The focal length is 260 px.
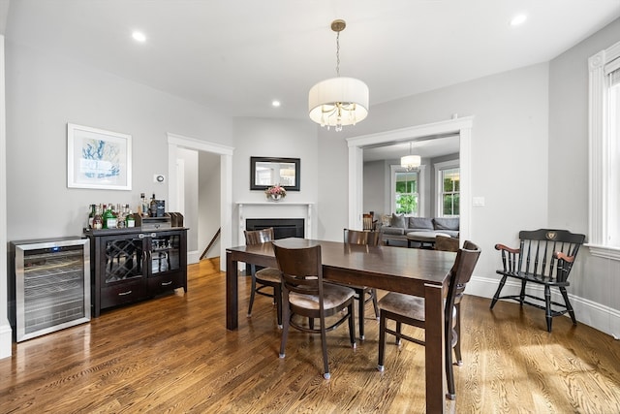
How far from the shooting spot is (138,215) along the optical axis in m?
3.13

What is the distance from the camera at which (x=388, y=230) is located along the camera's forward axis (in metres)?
6.79

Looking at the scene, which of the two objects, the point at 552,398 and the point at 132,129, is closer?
the point at 552,398

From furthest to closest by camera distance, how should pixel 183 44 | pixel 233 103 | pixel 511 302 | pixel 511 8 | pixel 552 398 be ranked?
pixel 233 103, pixel 511 302, pixel 183 44, pixel 511 8, pixel 552 398

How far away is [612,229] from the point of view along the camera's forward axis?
2428 millimetres

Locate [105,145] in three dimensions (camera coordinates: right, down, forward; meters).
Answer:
(-2.42, -0.72, 3.10)

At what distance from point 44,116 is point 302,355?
3417 millimetres

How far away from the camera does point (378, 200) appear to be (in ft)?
28.0

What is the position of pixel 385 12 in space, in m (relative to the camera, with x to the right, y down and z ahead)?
(0.61, -1.59, 2.14)

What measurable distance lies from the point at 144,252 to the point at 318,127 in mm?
3379

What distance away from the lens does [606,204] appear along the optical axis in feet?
7.98

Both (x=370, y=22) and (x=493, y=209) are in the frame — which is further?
(x=493, y=209)

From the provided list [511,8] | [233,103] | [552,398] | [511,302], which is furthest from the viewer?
[233,103]

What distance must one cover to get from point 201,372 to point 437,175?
7823 mm

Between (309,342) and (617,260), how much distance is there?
2805mm

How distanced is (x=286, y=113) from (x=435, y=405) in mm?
4220

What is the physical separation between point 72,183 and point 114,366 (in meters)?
2.06

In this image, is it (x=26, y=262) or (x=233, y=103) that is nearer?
(x=26, y=262)

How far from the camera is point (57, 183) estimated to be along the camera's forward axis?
9.04ft

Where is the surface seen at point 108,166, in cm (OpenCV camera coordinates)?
(-240, -48, 312)

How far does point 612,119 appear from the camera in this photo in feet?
7.91

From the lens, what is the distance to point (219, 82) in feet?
11.1

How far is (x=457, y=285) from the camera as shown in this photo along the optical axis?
4.97ft
